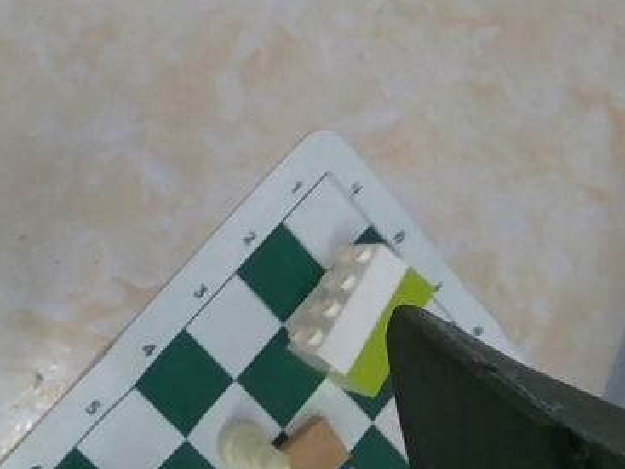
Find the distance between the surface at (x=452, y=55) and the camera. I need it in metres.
Around 0.441m.
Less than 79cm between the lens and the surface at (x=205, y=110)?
Yes.
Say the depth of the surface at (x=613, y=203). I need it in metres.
Around 0.501m.
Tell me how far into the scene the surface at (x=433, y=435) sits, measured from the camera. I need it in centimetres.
Around 12.8cm.
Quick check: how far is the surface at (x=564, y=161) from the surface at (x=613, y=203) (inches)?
Around 1.9in.
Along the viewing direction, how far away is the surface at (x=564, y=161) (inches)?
Around 18.9in.
